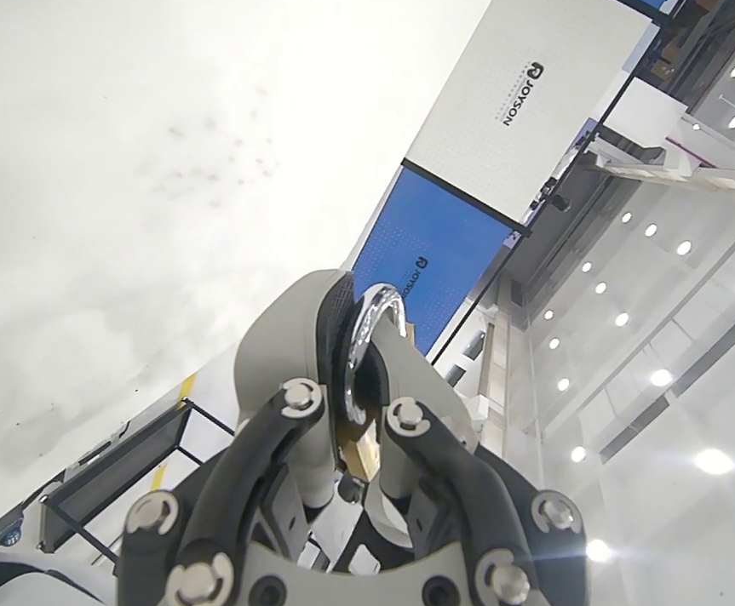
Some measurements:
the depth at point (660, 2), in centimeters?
I'd estimate 215.3 cm.
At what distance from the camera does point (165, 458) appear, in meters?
2.299 m from the camera.
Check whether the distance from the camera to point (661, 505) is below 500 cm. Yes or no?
No.
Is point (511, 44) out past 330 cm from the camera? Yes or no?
No.
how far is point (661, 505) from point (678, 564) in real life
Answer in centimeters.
I'd say 95.4 cm.
